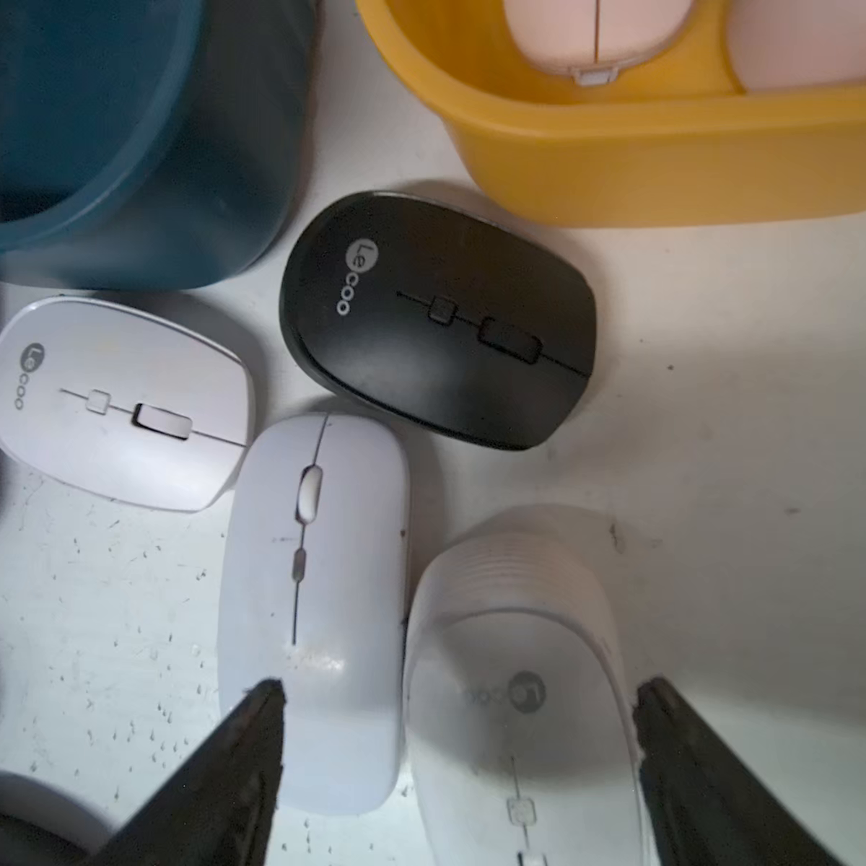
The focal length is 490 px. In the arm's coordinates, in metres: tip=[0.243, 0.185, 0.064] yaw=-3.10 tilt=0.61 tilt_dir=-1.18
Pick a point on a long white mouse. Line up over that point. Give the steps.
Long white mouse: pixel (312, 586)
Spot straight below the gripper: (488, 662)
Gap right in the image ~ -0.049 m
Gap up in the image ~ 0.014 m
Image right, in the arm's axes = (cos(yaw), sin(yaw)) = (cos(-3.10), sin(-3.10)) = (-0.999, -0.042)
Image up, in the arm's axes = (-sin(yaw), cos(yaw)) = (0.042, -0.999)
Move = gap right * image right + gap up * image up = -0.049 * (-0.999, -0.042) + 0.014 * (0.042, -0.999) = (0.050, -0.012) m
Target = tip + move = (0.243, 0.185) + (0.050, -0.012) = (0.293, 0.173) m
Distance to move = sqrt(0.050**2 + (-0.012)**2) = 0.051 m
Already lined up (within 0.02 m)? 0.051 >= 0.02, so no
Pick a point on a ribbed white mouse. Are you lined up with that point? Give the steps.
Ribbed white mouse: pixel (515, 675)
Spot straight below the gripper: (488, 662)
Gap right in the image ~ 0.007 m
Gap up in the image ~ -0.002 m
Image right, in the arm's axes = (cos(yaw), sin(yaw)) = (cos(-3.10), sin(-3.10)) = (-0.999, -0.042)
Image up, in the arm's axes = (-sin(yaw), cos(yaw)) = (0.042, -0.999)
Move = gap right * image right + gap up * image up = 0.007 * (-0.999, -0.042) + (-0.002) * (0.042, -0.999) = (-0.007, 0.002) m
Target = tip + move = (0.243, 0.185) + (-0.007, 0.002) = (0.236, 0.187) m
Distance to move = sqrt((-0.007)**2 + 0.002**2) = 0.007 m
Lined up (within 0.02 m)? 0.007 < 0.02, so yes
